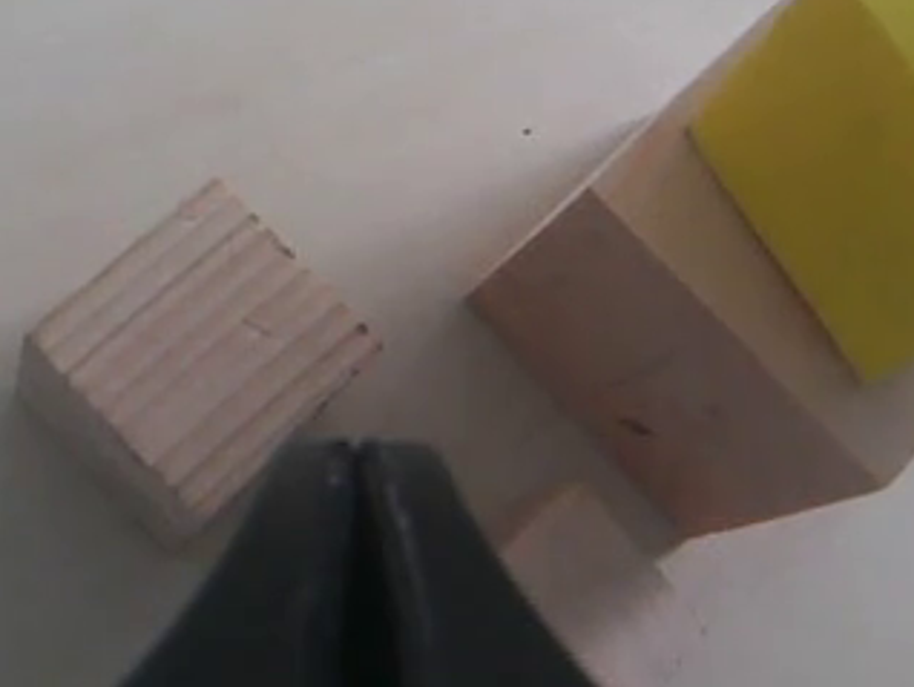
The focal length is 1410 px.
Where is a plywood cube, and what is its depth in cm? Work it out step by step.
Pixel: (208, 343)
Opposite edges: (88, 460), (291, 257)
Apparent size = √((291 - 88)² + (460 - 257)²) = 287 px
Actual size ≈ 5.8 cm
Depth = focal length × actual size / apparent size = 1410 × 5.8 / 287 = 28.5 cm
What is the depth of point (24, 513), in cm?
29.8
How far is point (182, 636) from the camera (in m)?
0.085
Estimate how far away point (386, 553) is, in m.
0.096
